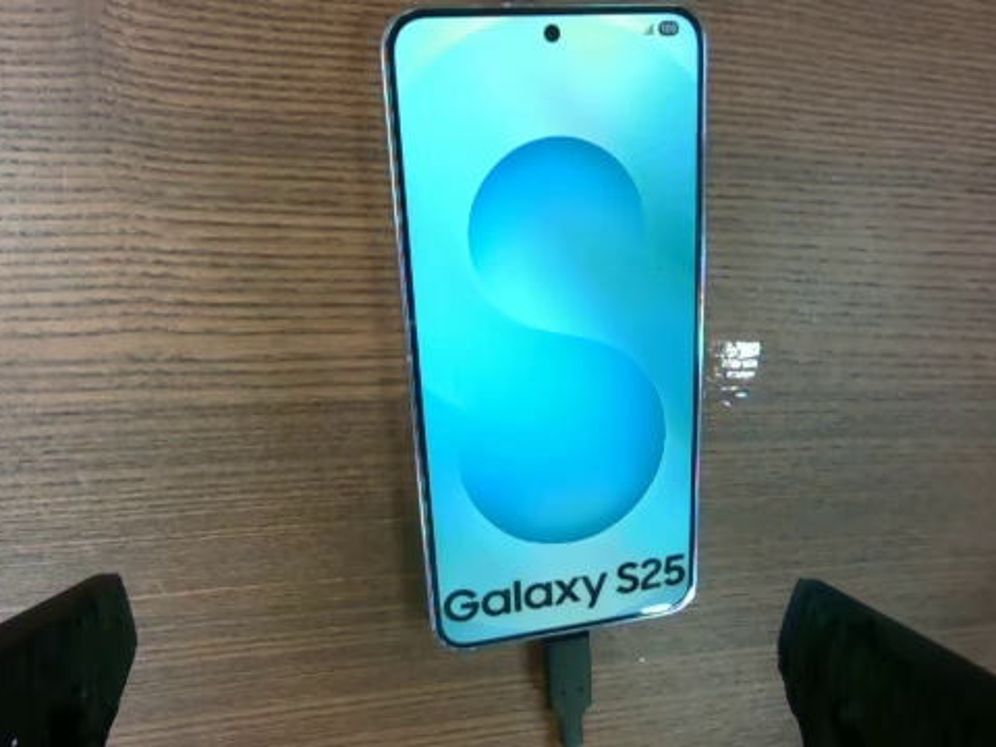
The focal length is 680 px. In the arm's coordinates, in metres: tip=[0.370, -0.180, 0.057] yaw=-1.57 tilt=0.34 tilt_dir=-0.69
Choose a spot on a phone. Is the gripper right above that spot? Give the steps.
Phone: at (552, 312)
Spot straight below the gripper: (401, 460)
Error right in the image: about 0.033 m
Error up in the image: about 0.036 m
Image right, in the arm's axes = (cos(yaw), sin(yaw)) = (cos(-1.57), sin(-1.57)) = (0.001, -1.000)
Image up, in the arm's axes = (-sin(yaw), cos(yaw)) = (1.000, 0.001)
Move = error right * image right + error up * image up = 0.033 * (0.001, -1.000) + 0.036 * (1.000, 0.001) = (0.036, -0.033) m
New position = tip + move = (0.370, -0.180) + (0.036, -0.033) = (0.406, -0.213) m
Length of the move = sqrt(0.036^2 + (-0.033)^2) = 0.049 m
Lined up (within 0.02 m)? 0.049 >= 0.02, so no
